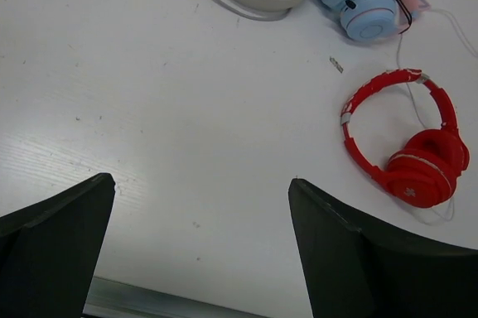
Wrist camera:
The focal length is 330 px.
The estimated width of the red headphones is 0.179 metres.
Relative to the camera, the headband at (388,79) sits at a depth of 0.486 metres.
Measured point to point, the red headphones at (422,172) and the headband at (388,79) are 0.146 metres apart.
